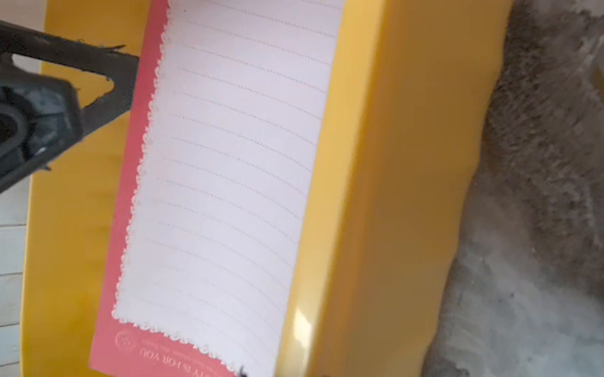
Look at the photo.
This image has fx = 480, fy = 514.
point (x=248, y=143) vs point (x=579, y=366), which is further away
Point (x=248, y=143)
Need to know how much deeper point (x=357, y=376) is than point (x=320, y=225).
About 2.3 centimeters
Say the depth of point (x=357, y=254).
About 8.2 centimeters
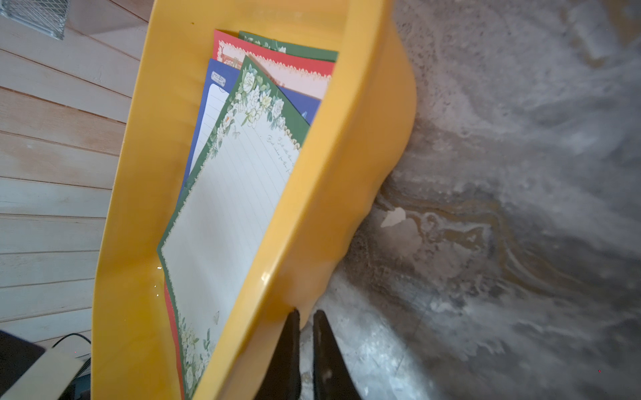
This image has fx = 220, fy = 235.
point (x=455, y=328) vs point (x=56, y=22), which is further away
Point (x=56, y=22)
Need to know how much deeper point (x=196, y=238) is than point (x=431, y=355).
About 13.7 centimeters
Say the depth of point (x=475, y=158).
About 8.7 centimeters
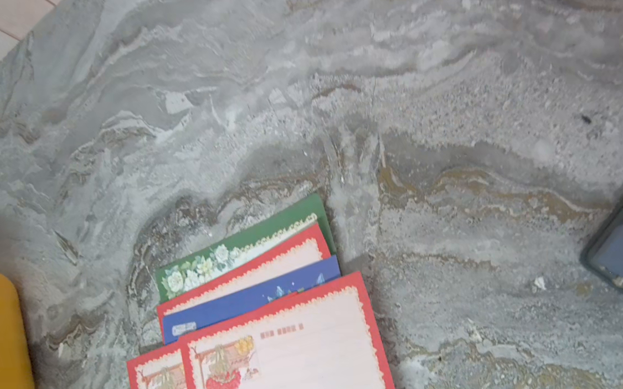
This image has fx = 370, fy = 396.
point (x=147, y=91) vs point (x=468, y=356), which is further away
Point (x=147, y=91)
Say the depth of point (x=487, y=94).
About 22.6 centimeters
